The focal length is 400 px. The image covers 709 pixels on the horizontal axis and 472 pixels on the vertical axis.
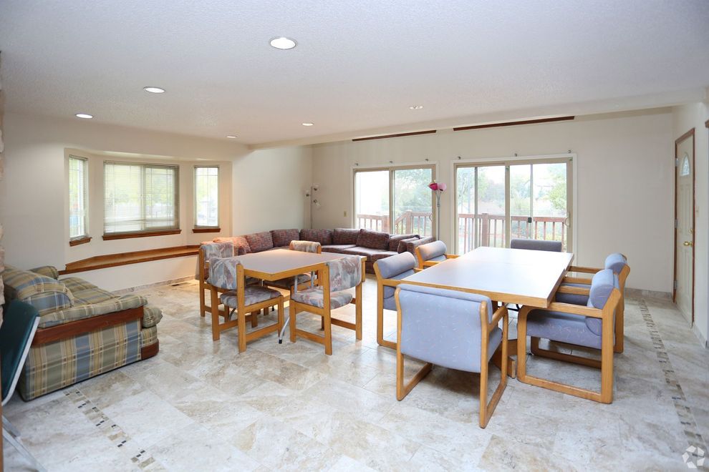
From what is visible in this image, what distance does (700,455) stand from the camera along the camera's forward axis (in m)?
2.04

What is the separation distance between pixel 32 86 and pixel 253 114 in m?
1.87

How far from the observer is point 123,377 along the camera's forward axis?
9.78 feet

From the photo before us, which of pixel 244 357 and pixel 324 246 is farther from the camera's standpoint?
pixel 324 246

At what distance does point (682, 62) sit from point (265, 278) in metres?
3.43

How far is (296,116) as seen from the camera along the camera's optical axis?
4383mm

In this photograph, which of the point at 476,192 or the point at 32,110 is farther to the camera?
the point at 476,192

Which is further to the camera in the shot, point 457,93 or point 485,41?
point 457,93

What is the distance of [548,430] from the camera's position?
227cm

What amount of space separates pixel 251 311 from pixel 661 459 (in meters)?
3.03

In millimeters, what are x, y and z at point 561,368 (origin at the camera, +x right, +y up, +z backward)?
(1613, -1037, -3092)

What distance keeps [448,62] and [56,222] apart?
4.74 metres

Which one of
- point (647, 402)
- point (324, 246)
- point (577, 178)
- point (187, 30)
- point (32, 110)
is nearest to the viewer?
point (187, 30)

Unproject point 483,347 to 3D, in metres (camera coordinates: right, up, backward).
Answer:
(0.72, -0.63, -2.22)

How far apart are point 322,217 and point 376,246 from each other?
1.71m

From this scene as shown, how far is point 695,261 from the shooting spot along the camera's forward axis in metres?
3.84

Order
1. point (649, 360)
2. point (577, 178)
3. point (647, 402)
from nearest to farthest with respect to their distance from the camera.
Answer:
point (647, 402) → point (649, 360) → point (577, 178)

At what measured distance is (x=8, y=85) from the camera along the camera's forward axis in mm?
3188

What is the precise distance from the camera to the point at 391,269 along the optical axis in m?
3.41

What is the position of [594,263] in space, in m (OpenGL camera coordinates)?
(3.37, -0.39, -5.55)

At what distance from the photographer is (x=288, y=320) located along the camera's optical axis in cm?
380

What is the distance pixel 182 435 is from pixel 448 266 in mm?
2430

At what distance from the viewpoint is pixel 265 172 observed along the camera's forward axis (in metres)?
7.27
